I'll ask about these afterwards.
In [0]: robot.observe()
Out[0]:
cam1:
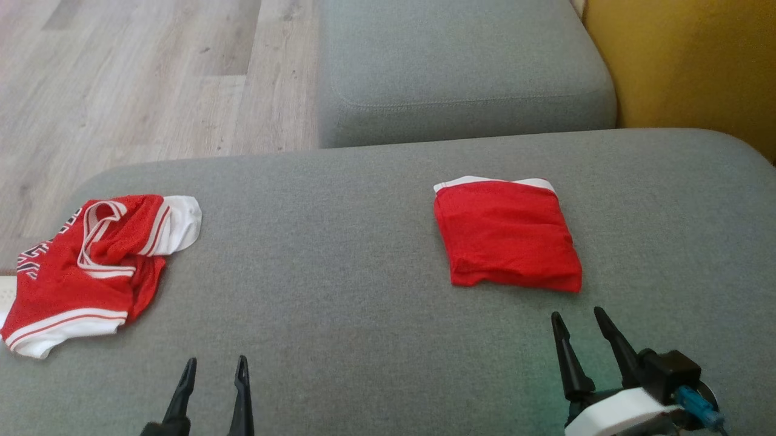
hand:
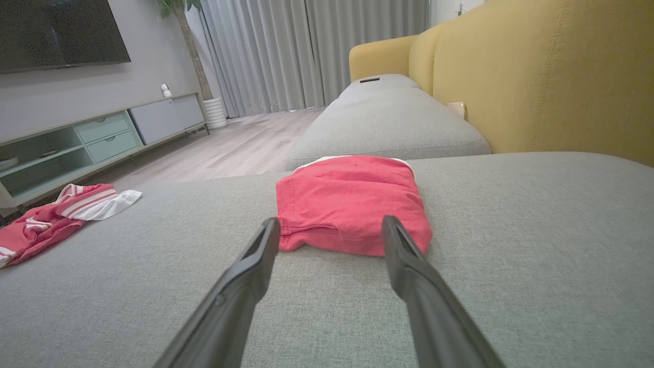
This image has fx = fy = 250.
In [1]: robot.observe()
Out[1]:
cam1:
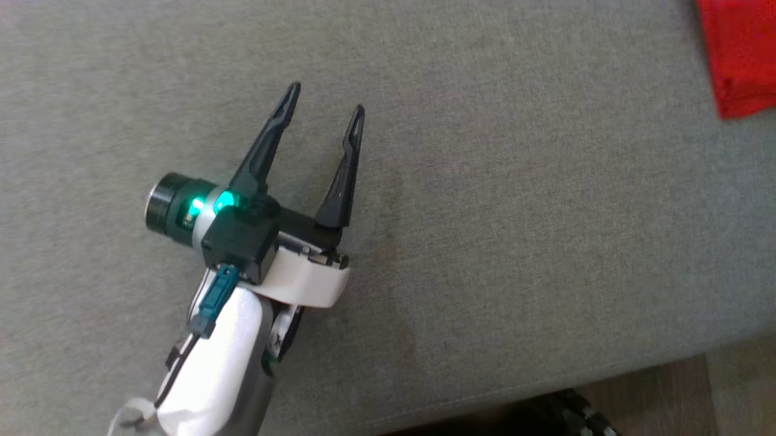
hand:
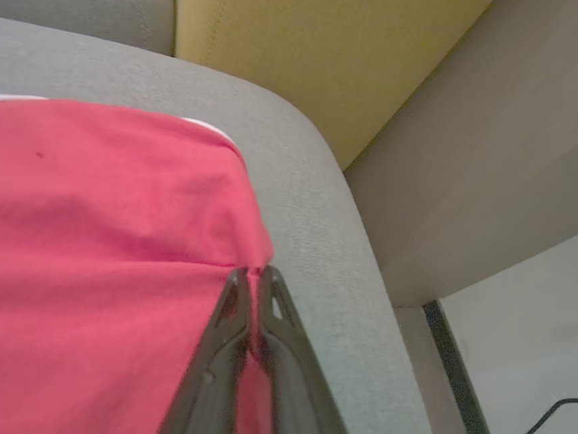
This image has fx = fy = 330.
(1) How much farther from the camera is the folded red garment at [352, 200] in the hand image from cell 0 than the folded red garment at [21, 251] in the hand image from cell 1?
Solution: 0.4 ft.
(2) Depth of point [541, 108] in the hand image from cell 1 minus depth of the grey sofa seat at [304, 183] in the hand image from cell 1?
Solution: Roughly 0.4 ft.
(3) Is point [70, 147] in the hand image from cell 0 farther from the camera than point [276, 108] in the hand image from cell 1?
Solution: Yes.
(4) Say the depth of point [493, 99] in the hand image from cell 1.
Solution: Roughly 1.4 ft.
